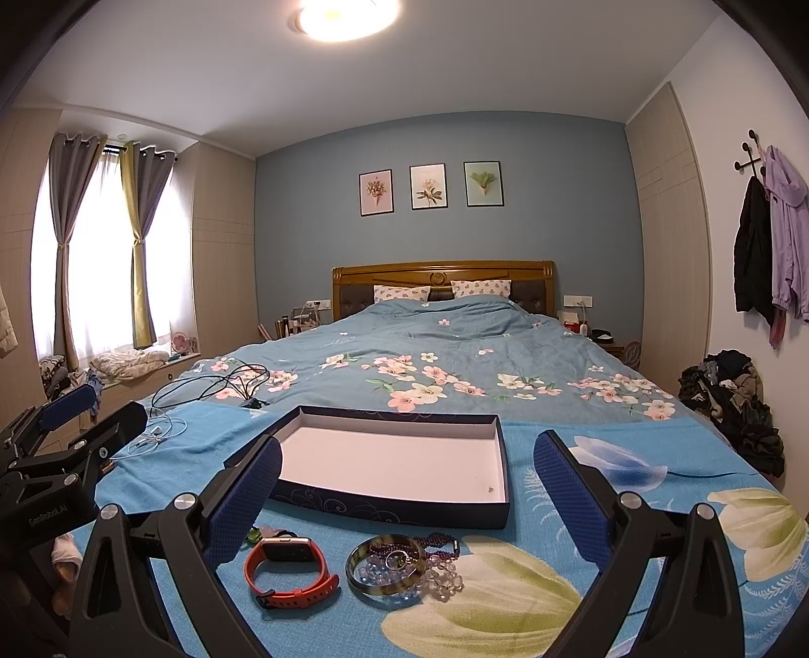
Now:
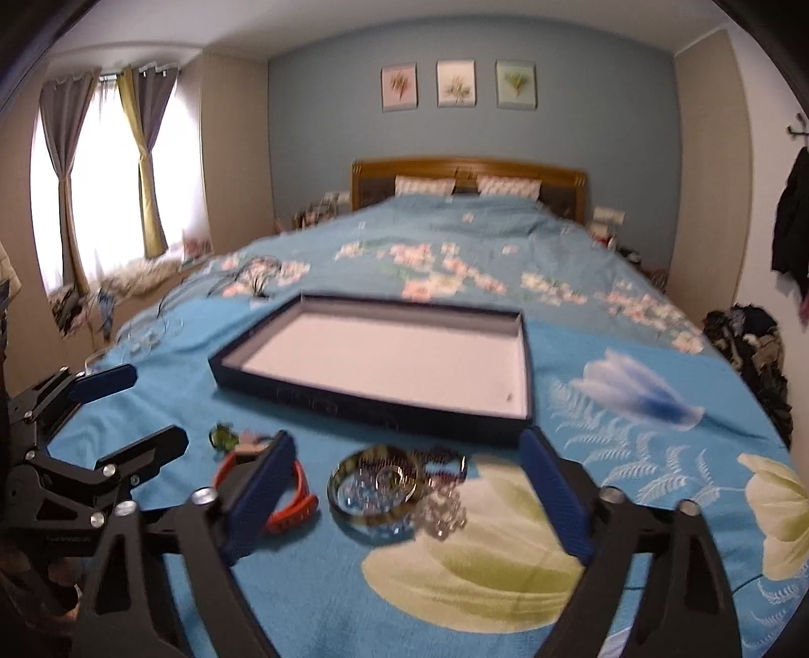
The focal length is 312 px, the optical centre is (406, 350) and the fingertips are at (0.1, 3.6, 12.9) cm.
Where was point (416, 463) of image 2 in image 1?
[418, 546]
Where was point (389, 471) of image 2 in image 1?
[395, 554]
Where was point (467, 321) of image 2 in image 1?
[449, 428]
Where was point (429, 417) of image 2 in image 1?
[424, 510]
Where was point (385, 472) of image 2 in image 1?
[392, 555]
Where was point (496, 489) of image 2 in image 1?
[485, 561]
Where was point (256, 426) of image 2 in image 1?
[274, 522]
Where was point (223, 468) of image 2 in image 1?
[250, 557]
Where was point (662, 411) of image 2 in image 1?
[629, 478]
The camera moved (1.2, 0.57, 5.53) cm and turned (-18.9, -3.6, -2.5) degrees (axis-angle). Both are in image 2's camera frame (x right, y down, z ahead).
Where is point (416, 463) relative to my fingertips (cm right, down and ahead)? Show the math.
Match in image 1: (418, 546)
Lens distortion: too large to triangulate
Estimated depth ≈ 19.0 cm
Right of the camera ≈ 0.7 cm
Down from the camera ≈ 7.2 cm
Offset = (right, down, depth) - fingertips = (0.7, 7.2, 19.0) - (0.1, 3.6, 12.9) = (0.6, 3.6, 6.1) cm
Is that point where the fingertips would close? no
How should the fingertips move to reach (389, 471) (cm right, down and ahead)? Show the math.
Match in image 1: (395, 554)
Lens distortion: too large to triangulate
Estimated depth ≈ 18.9 cm
Right of the camera ≈ -1.1 cm
Down from the camera ≈ 7.8 cm
Offset = (right, down, depth) - fingertips = (-1.1, 7.8, 18.9) - (0.1, 3.6, 12.9) = (-1.2, 4.2, 6.0) cm
Is that point where the fingertips would close? no
